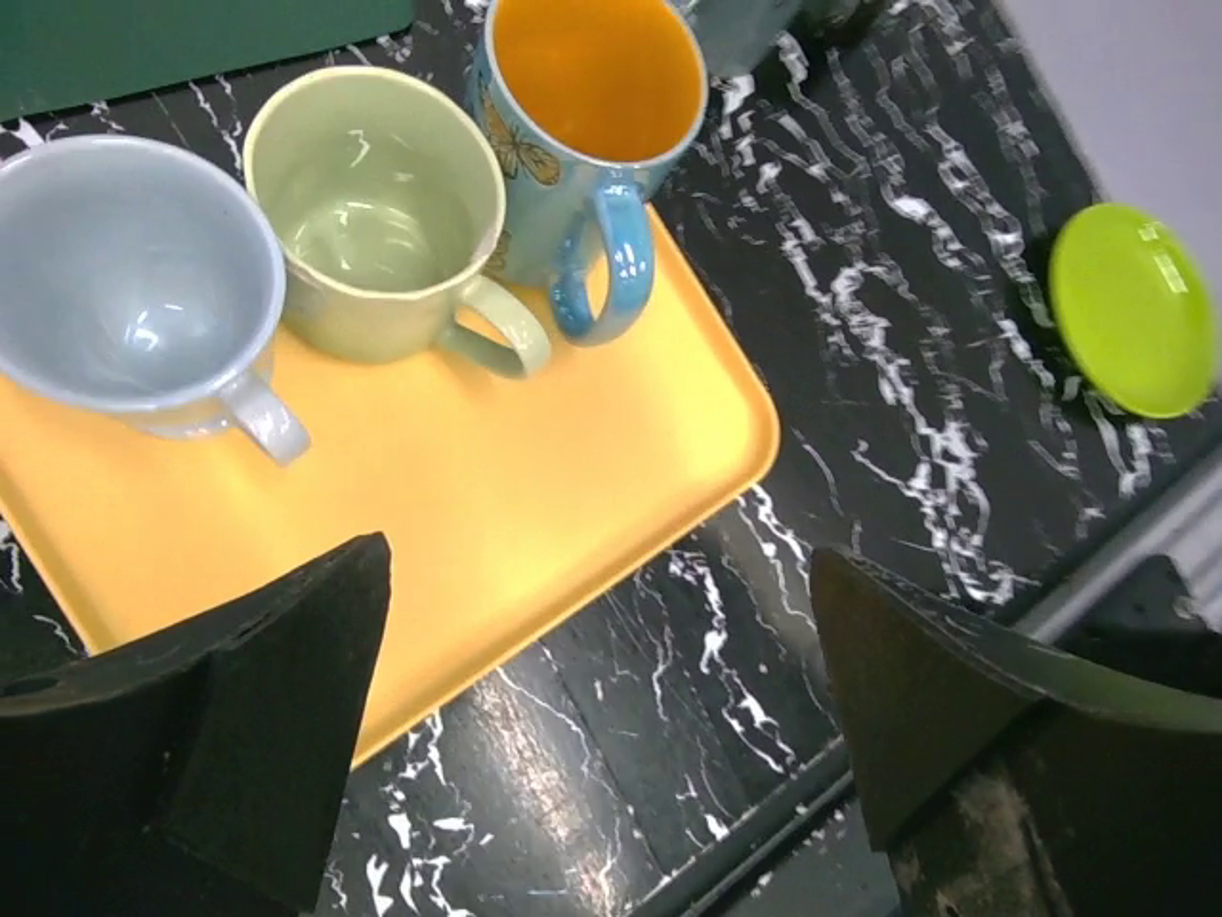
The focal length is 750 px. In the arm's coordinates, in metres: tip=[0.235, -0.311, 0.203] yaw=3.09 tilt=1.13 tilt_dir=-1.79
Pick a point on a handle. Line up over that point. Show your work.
Handle: at (252, 402)
Where the gripper would land: (460, 602)
Error right in the picture ≈ -0.081 m
Error up in the picture ≈ 0.056 m
Picture right, in the arm's axes = (cos(yaw), sin(yaw)) = (cos(3.09), sin(3.09)) = (-0.999, 0.052)
Picture up, in the arm's axes = (-sin(yaw), cos(yaw)) = (-0.052, -0.999)
Move = error right * picture right + error up * picture up = -0.081 * (-0.999, 0.052) + 0.056 * (-0.052, -0.999) = (0.078, -0.060) m
Goal = tip + move = (0.235, -0.311) + (0.078, -0.060) = (0.313, -0.371) m
Distance to move = sqrt(0.078^2 + (-0.060)^2) = 0.098 m
Lined up to begin with (within 0.02 m)? 0.098 >= 0.02, so no
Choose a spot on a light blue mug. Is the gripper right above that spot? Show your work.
Light blue mug: at (587, 94)
Where the gripper would land: (460, 602)
Error right in the picture ≈ 0.029 m
Error up in the picture ≈ 0.211 m
Picture right, in the arm's axes = (cos(yaw), sin(yaw)) = (cos(3.09), sin(3.09)) = (-0.999, 0.052)
Picture up, in the arm's axes = (-sin(yaw), cos(yaw)) = (-0.052, -0.999)
Move = error right * picture right + error up * picture up = 0.029 * (-0.999, 0.052) + 0.211 * (-0.052, -0.999) = (-0.040, -0.209) m
Goal = tip + move = (0.235, -0.311) + (-0.040, -0.209) = (0.195, -0.520) m
Distance to move = sqrt((-0.040)^2 + (-0.209)^2) = 0.213 m
Lined up (within 0.02 m)? 0.213 >= 0.02, so no
